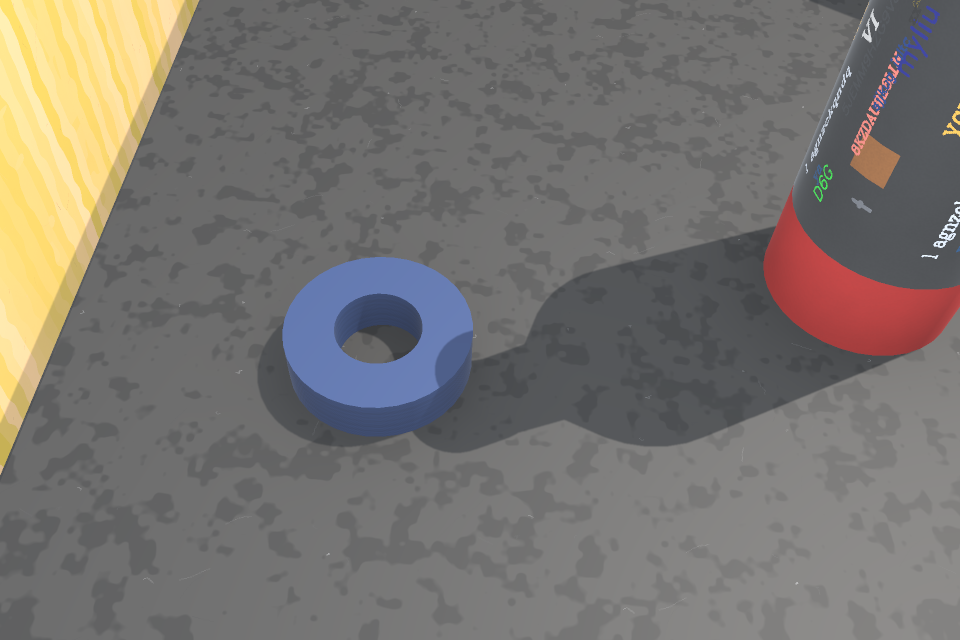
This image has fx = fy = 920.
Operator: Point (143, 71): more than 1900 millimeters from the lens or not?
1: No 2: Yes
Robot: 1: No
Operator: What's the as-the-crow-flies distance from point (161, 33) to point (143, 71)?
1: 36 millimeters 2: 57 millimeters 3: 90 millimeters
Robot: 2: 57 millimeters
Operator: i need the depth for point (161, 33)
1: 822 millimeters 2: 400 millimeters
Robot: 1: 822 millimeters
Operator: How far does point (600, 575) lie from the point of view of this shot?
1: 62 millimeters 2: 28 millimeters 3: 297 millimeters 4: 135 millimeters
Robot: 3: 297 millimeters
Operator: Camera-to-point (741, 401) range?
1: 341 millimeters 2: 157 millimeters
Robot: 1: 341 millimeters
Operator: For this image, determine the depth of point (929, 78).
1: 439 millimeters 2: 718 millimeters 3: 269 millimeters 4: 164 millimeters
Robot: 3: 269 millimeters
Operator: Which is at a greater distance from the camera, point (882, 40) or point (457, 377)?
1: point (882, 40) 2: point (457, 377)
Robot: 2: point (457, 377)
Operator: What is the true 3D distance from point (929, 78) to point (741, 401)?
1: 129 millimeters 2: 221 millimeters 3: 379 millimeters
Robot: 1: 129 millimeters
